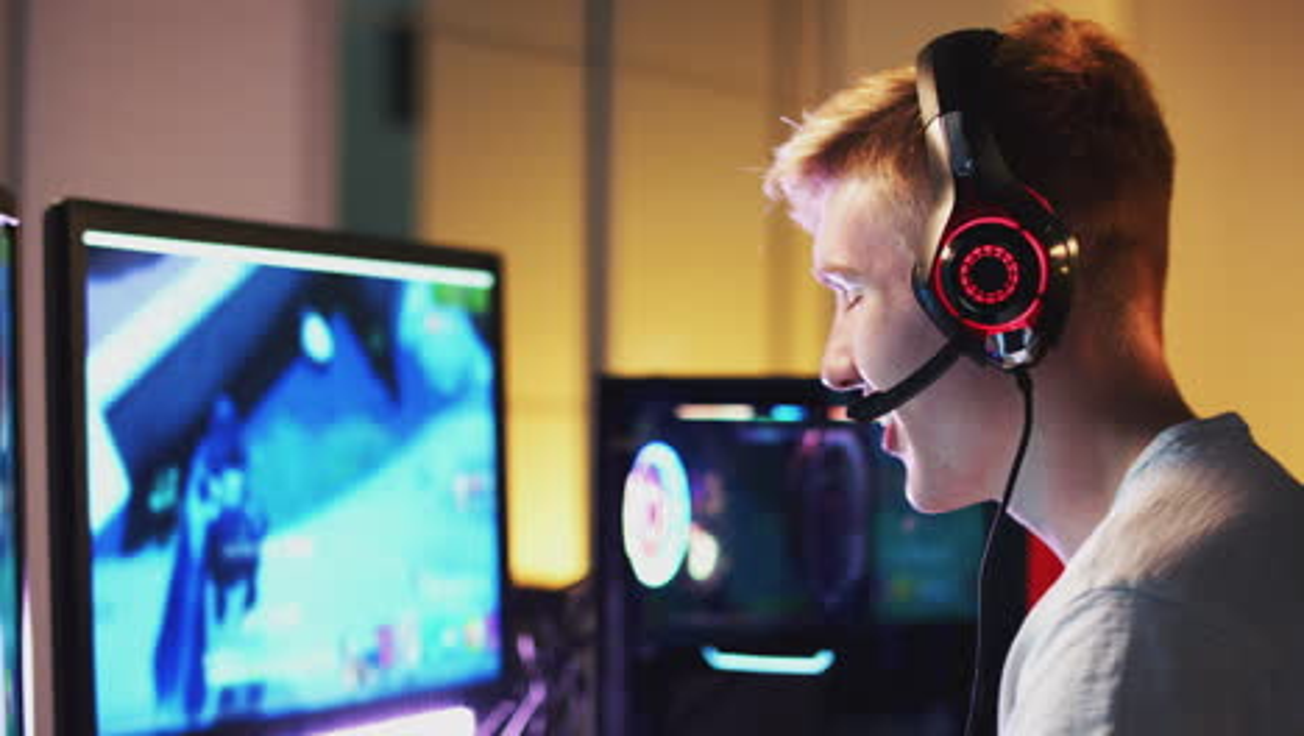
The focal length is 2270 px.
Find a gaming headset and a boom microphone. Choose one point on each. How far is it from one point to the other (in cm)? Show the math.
Gaming headset: at (979, 232), depth ≈ 118.3 cm
Boom microphone: at (906, 386), depth ≈ 124.6 cm
Offset in the image plane ≈ 8.6 cm
Depth offset = 124.6 − 118.3 = 6.3 cm
Straight-line distance = √(offset in the image plane² + depth offset²) = √(8.6² + 6.3²) = 10.7 cm
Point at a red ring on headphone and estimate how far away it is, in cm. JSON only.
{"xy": [1040, 280], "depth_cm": 117.4}
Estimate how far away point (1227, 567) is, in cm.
108.2
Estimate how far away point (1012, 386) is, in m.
1.247
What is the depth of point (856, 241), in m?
1.287
